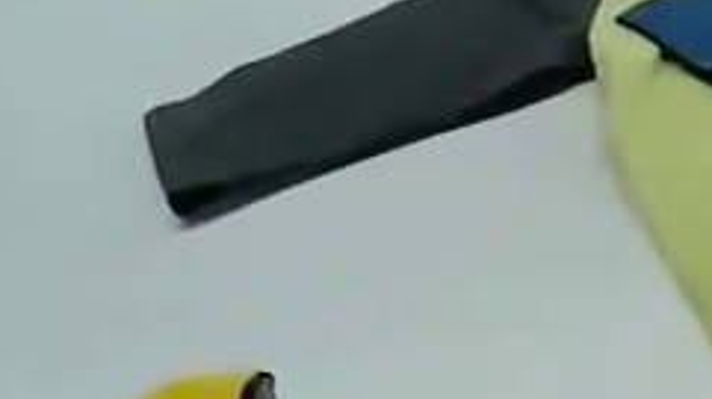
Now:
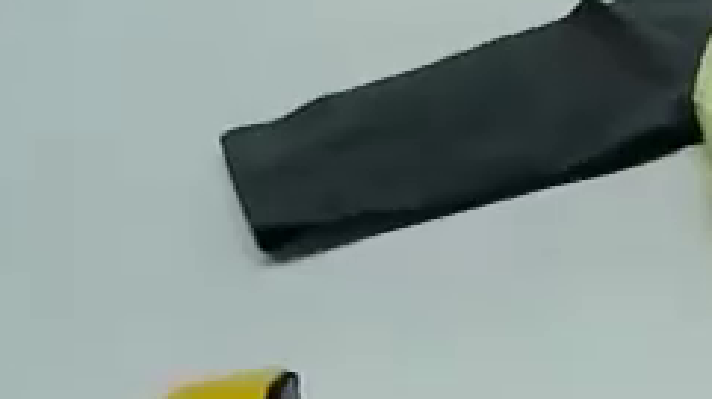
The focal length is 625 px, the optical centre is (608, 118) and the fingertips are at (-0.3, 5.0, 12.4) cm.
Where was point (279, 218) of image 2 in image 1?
[191, 182]
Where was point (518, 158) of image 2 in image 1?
[415, 106]
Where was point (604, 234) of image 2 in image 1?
[499, 174]
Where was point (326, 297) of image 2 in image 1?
[236, 252]
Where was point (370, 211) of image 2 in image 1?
[276, 168]
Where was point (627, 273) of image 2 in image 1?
[517, 208]
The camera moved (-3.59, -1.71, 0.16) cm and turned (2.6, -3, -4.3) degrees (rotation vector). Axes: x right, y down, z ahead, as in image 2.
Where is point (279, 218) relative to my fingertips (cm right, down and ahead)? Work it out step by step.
In image 1: (191, 182)
Lens distortion: too large to triangulate
Depth by eye ≈ 25.6 cm
Right of the camera ≈ -15.1 cm
Down from the camera ≈ 4.6 cm
From the fingertips = (right, down, depth) − fingertips = (-15.1, 4.6, 25.6) − (-0.3, 5.0, 12.4) = (-14.8, -0.4, 13.2) cm
Between the fingers? no
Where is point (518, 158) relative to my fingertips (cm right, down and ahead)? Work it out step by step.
In image 1: (415, 106)
Lens distortion: too large to triangulate
Depth by eye ≈ 30.0 cm
Right of the camera = (x − centre x) × depth / focal length = (518 − 608) × 30.0 / 625 = -4.3 cm
Down from the camera = (y − centre y) × depth / focal length = (158 − 118) × 30.0 / 625 = 1.9 cm
From the fingertips = (right, down, depth) − fingertips = (-4.3, 1.9, 30.0) − (-0.3, 5.0, 12.4) = (-4.0, -3.1, 17.6) cm
Between the fingers? no
